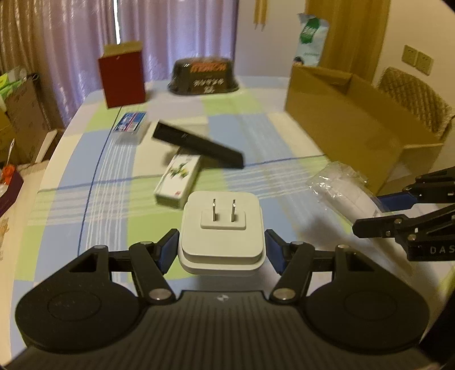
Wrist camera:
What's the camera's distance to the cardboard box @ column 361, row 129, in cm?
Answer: approximately 27.6 cm
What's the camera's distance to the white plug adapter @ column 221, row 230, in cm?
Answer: approximately 13.2 cm
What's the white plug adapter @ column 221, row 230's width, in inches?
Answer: approximately 2.1 in
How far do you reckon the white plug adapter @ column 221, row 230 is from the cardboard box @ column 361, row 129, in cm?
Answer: approximately 28.5 cm
